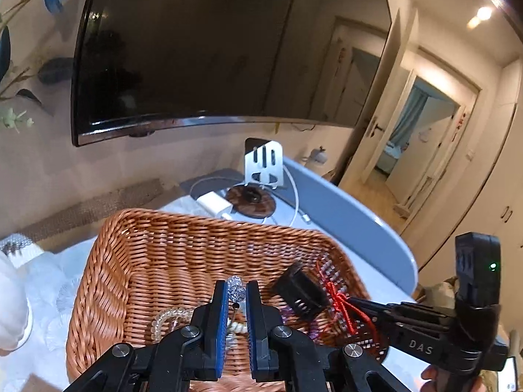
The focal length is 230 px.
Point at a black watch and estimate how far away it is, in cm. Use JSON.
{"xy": [300, 293], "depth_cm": 21.7}
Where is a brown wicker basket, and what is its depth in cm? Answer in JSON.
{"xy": [170, 249], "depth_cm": 24.9}
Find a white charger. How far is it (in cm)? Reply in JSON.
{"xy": [212, 202], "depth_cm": 34.7}
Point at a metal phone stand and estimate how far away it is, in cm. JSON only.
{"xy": [264, 163], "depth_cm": 36.6}
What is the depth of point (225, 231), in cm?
25.9
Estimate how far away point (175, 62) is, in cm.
14.2
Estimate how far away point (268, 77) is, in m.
0.23
